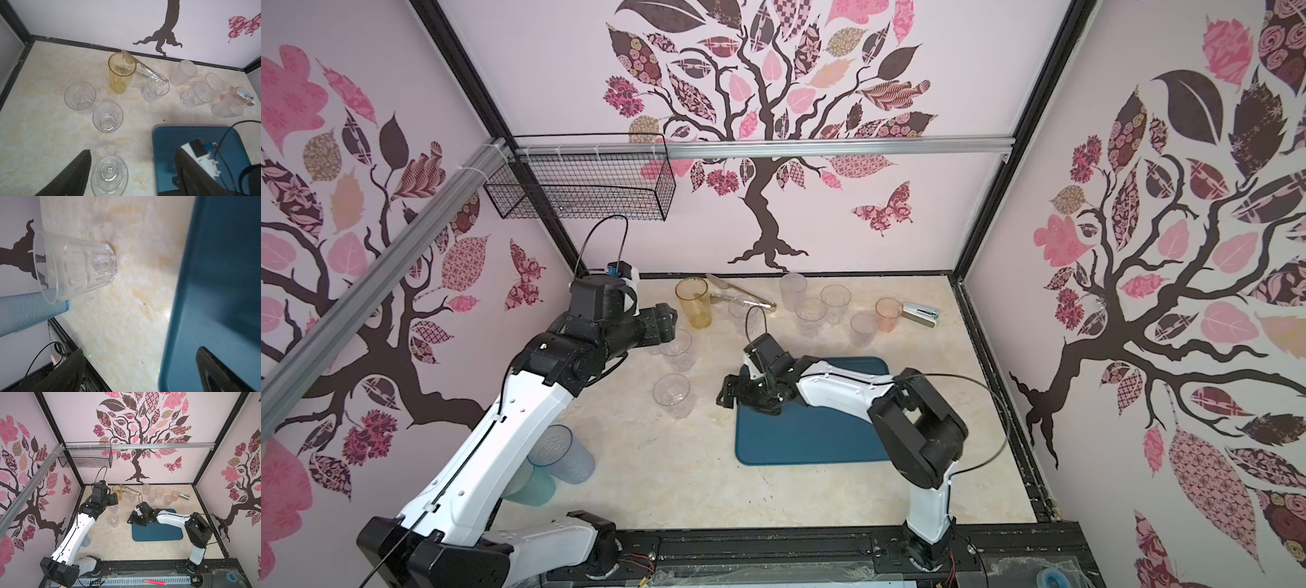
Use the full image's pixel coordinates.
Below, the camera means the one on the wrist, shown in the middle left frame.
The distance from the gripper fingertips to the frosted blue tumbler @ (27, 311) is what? 12.7 inches from the fingertips.
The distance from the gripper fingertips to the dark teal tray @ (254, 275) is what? 4.1 inches from the fingertips.
